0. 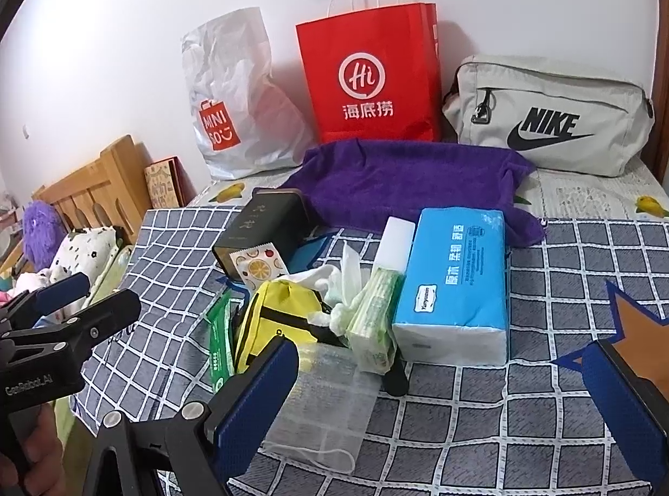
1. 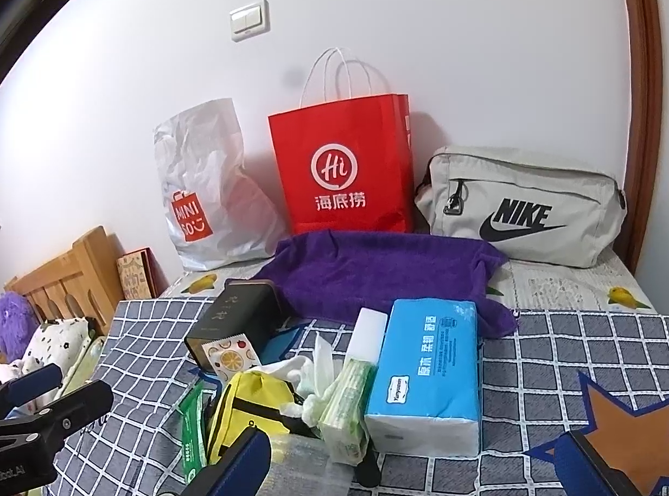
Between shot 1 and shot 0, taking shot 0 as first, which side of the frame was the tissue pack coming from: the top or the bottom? The top
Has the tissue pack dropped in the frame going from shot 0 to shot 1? Yes
